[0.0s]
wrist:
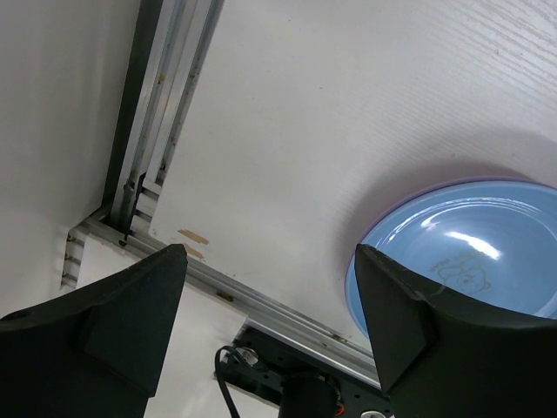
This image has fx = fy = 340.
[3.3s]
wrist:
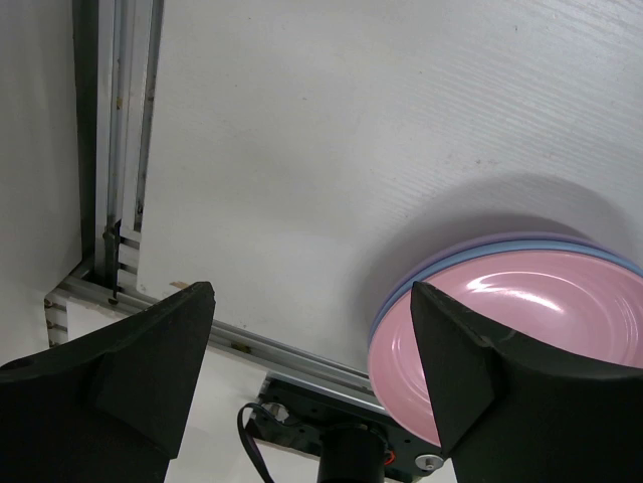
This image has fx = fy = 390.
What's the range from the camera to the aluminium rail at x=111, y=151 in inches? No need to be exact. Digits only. 12
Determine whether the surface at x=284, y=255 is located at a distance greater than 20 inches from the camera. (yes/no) No
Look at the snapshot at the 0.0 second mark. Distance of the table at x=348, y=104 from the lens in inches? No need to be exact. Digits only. 10
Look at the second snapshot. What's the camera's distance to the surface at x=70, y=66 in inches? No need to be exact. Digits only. 11
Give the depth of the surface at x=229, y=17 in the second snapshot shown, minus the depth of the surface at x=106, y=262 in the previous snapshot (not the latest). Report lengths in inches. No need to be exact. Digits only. -6
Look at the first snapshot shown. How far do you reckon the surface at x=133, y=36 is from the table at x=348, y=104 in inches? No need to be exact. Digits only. 8
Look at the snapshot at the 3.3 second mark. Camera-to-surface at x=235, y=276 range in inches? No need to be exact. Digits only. 12
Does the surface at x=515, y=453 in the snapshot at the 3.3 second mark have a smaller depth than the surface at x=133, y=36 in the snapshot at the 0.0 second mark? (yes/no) Yes
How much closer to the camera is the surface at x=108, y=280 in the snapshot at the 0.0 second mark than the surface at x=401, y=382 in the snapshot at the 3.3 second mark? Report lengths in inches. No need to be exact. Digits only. 8
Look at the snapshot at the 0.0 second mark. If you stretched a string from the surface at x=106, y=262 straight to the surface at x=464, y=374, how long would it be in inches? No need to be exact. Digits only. 15
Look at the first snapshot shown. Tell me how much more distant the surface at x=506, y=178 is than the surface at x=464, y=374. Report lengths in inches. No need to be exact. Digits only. 7
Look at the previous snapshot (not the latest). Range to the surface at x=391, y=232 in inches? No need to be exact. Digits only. 11
